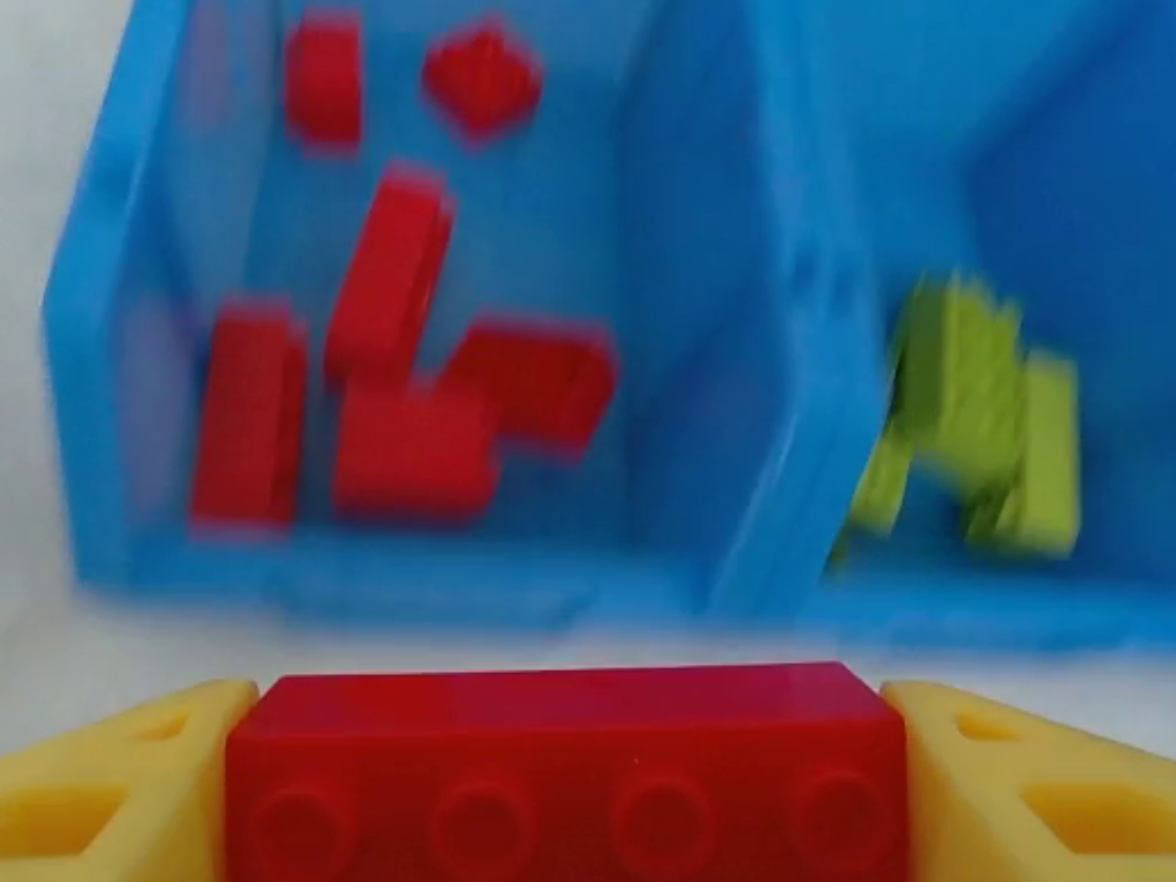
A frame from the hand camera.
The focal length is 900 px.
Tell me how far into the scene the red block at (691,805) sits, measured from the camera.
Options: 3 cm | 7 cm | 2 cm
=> 7 cm
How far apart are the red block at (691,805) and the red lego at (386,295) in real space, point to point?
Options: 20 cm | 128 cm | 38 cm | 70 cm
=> 20 cm
